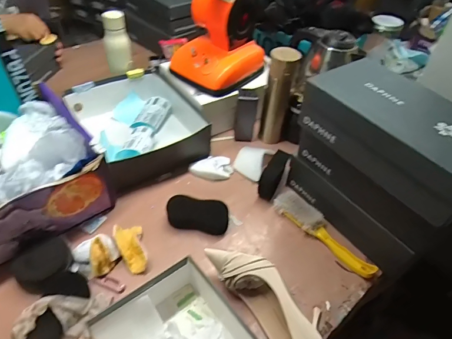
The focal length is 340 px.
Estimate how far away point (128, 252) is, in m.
0.623
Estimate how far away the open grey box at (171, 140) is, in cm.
86.6
